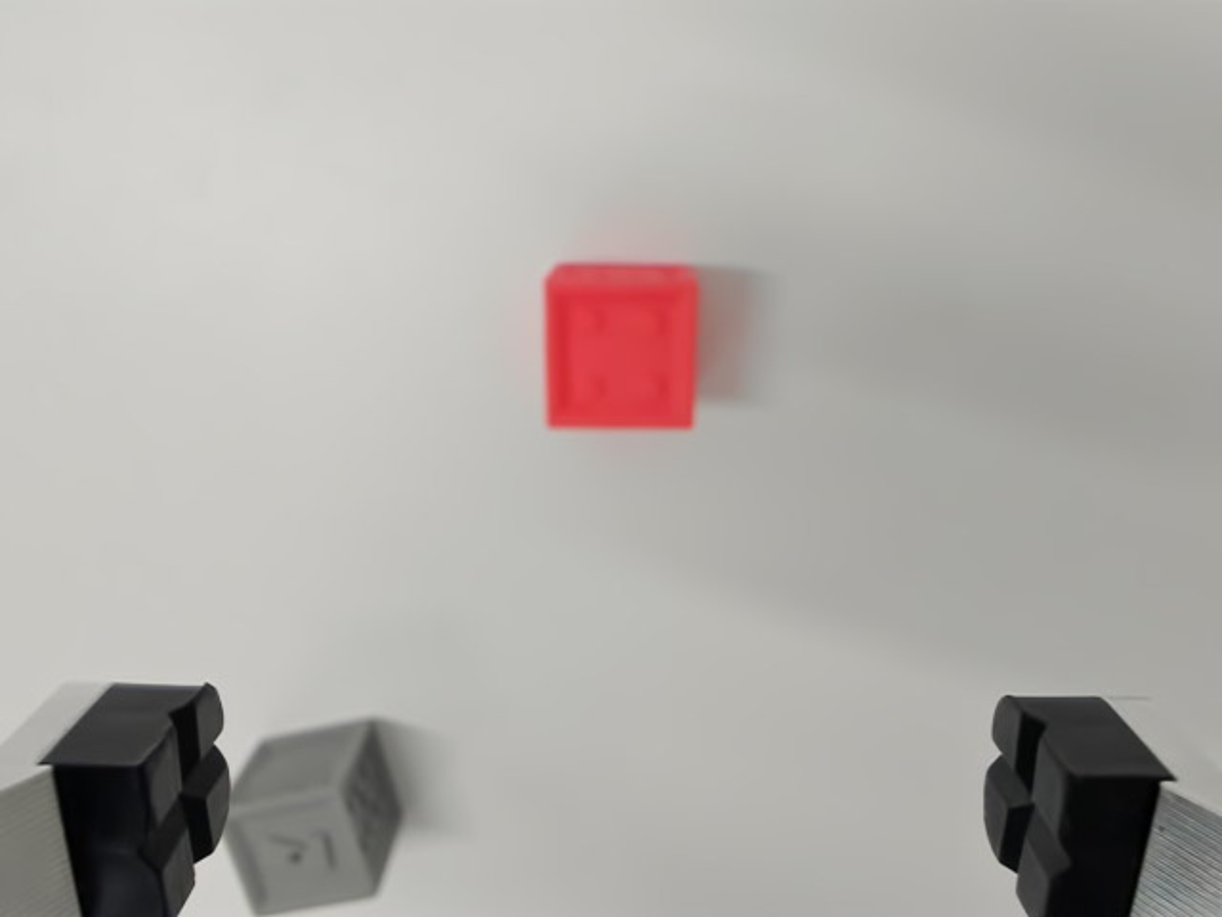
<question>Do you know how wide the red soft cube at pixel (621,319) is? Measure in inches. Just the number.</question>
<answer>2.1</answer>
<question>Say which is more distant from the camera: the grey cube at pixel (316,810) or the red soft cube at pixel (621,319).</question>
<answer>grey cube</answer>
